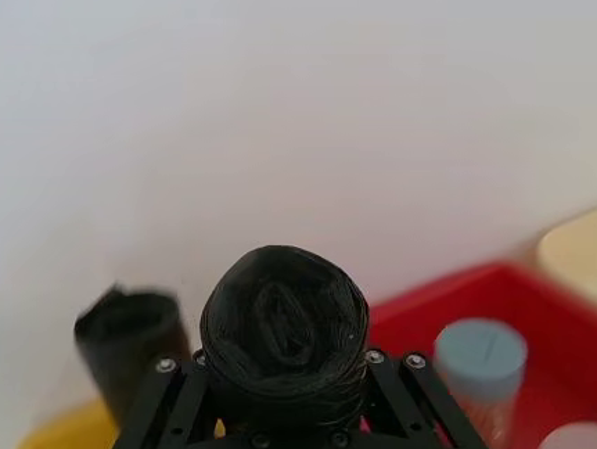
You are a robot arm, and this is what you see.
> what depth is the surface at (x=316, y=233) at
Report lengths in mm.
350 millimetres
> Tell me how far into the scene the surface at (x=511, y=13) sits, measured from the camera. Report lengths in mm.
358 millimetres
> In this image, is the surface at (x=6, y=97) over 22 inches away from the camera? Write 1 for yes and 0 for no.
0
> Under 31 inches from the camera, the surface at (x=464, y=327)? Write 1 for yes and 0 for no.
1
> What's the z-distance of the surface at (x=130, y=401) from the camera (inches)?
9.4 inches
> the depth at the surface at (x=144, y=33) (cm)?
25.7 centimetres
